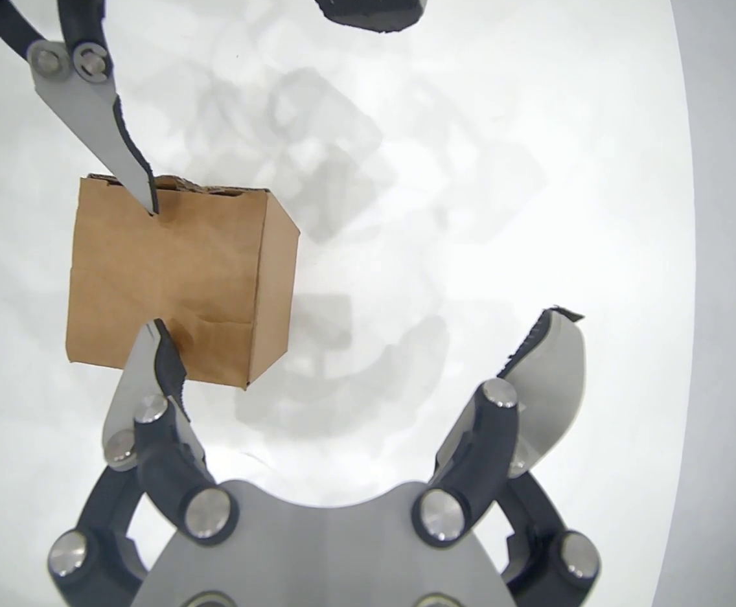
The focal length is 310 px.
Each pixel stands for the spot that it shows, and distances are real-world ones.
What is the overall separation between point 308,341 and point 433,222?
0.367 ft

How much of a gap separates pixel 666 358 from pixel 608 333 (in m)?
0.046

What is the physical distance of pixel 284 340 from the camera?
19.0cm

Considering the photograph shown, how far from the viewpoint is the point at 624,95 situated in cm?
20.5

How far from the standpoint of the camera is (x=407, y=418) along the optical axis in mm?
208

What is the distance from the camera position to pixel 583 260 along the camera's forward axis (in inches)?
8.21

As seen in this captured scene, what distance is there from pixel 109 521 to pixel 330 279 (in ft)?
0.516

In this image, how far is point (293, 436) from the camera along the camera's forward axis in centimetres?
20.6

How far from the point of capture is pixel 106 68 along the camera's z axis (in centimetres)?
7.1

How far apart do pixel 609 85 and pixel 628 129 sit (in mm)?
31

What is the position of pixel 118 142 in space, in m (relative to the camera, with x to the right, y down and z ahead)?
(-0.075, -0.049, 0.085)

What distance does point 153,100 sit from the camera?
0.192 meters

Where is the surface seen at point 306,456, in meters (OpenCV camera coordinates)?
(-0.043, 0.103, 0.207)

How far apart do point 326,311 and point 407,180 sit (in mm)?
99

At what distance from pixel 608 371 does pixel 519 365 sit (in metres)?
0.180

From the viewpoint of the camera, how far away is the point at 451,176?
203 mm

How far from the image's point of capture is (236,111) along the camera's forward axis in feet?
0.640

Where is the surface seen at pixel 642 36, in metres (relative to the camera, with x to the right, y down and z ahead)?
(0.186, -0.179, 0.204)
